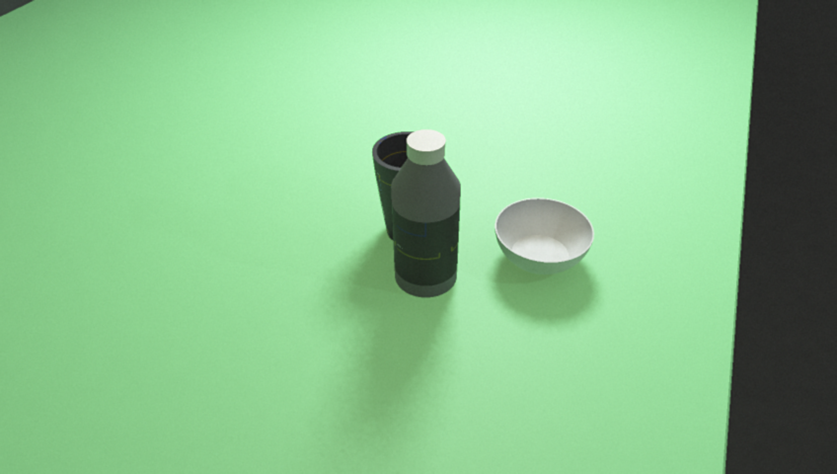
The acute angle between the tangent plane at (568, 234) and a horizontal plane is 51 deg.
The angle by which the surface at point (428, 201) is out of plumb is 28 deg.
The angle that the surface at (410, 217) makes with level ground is 90 deg.
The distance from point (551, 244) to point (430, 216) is 15.8 cm.
